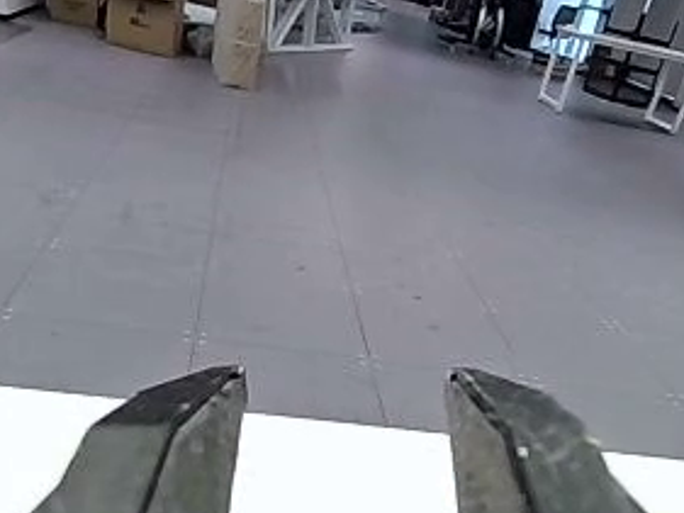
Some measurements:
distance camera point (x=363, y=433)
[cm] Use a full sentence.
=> Point (x=363, y=433) sits 44.6 centimetres from the camera.
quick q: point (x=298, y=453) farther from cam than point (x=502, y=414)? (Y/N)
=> Y
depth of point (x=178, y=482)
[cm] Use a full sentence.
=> The range from the camera to point (x=178, y=482) is 7.0 centimetres.
